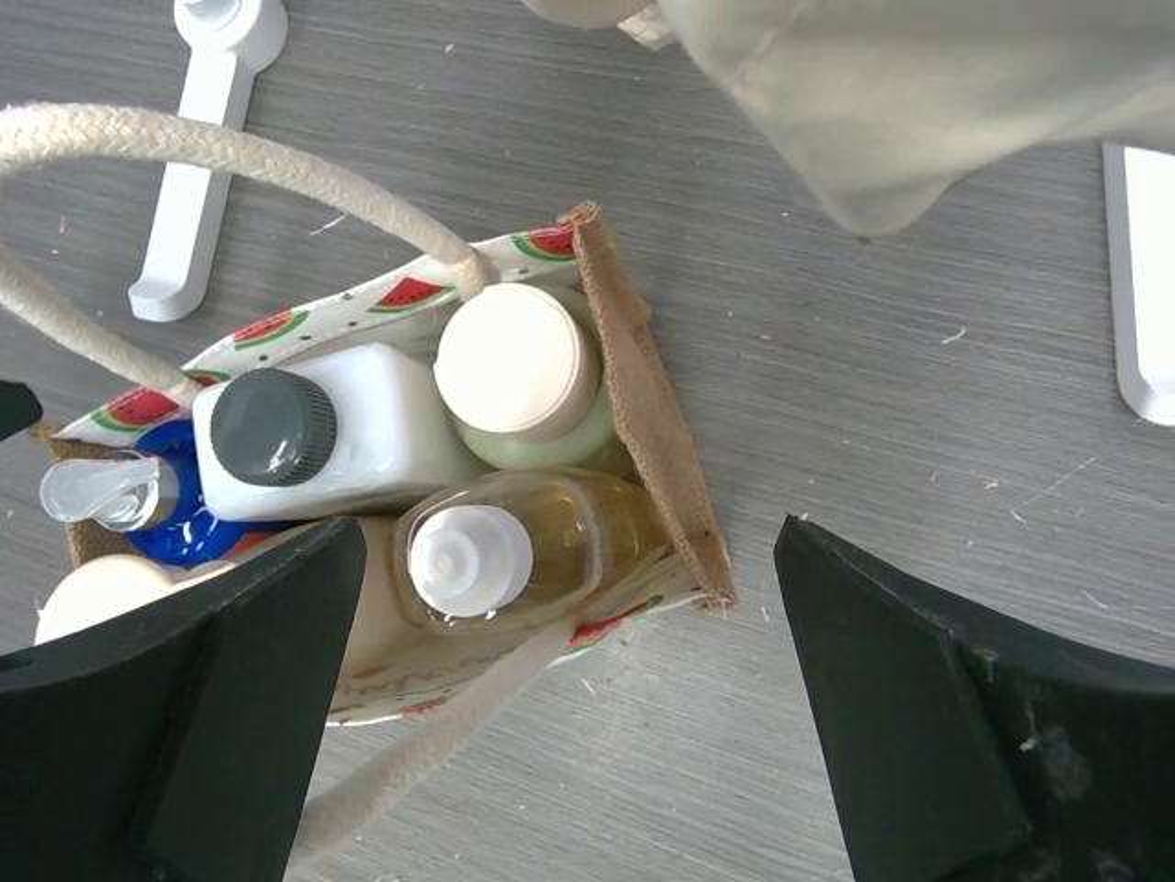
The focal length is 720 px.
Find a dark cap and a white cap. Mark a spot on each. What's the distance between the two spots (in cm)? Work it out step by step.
Dark cap: at (276, 423), depth ≈ 21.1 cm
White cap: at (470, 555), depth ≈ 19.2 cm
Offset in the image plane ≈ 7.0 cm
Depth offset = 21.1 - 19.2 = 1.9 cm
Distance = sqrt(offset in the image plane^2 + depth offset^2) = sqrt(7.0^2 + 1.9^2) = 7.3 cm
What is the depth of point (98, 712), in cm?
7.1
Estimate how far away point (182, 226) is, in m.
0.412
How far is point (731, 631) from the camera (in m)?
0.353
